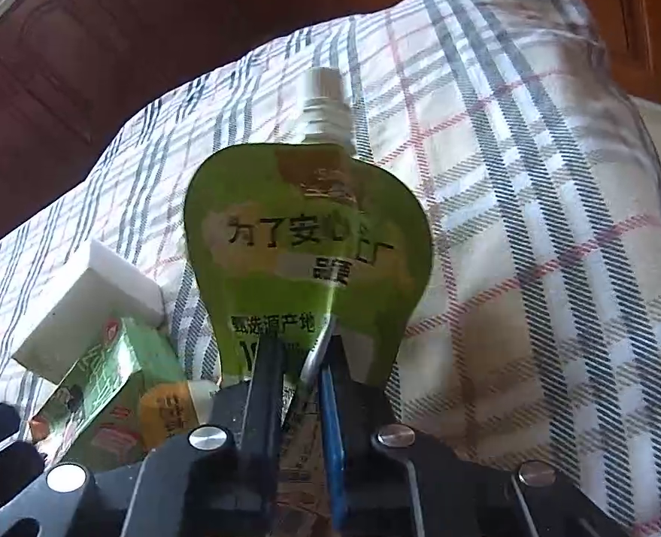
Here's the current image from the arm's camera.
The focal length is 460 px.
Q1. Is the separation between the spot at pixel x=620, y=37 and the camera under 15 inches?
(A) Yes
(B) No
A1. B

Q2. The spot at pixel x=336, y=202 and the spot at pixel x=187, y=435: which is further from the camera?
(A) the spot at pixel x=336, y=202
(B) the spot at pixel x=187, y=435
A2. A

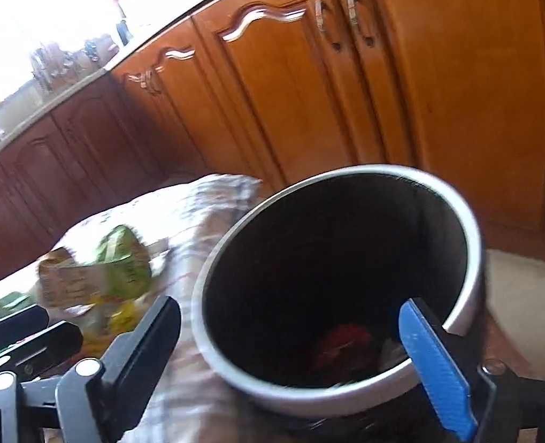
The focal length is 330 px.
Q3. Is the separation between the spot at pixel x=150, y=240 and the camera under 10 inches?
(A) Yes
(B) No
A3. B

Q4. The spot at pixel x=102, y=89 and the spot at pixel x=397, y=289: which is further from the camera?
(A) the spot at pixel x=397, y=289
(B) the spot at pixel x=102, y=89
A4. B

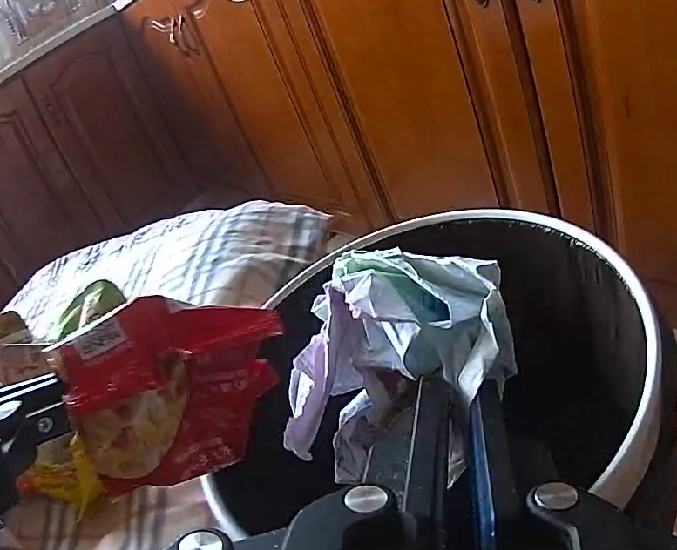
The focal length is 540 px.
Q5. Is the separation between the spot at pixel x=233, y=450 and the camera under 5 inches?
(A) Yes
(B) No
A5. B

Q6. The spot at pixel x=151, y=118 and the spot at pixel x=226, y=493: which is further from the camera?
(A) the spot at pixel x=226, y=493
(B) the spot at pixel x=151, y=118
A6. B

